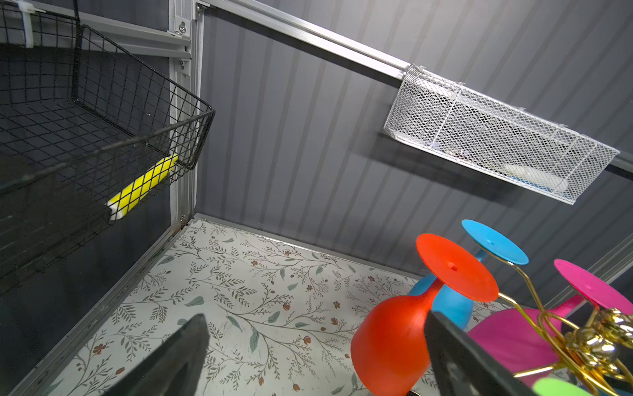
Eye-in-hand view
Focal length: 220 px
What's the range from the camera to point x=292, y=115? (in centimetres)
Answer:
about 50.8 cm
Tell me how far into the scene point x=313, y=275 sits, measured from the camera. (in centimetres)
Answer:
about 55.5 cm
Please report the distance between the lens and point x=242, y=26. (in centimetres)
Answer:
about 43.7 cm
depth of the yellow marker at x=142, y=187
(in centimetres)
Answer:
about 21.0 cm
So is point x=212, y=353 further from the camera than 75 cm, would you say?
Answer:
nope
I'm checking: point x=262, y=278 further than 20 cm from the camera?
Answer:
yep
